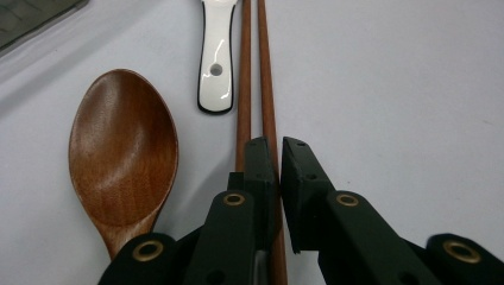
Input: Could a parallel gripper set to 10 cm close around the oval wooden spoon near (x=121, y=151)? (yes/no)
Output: Yes
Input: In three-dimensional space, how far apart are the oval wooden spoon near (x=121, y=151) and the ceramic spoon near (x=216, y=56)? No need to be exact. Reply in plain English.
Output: Roughly 6 cm in a straight line.
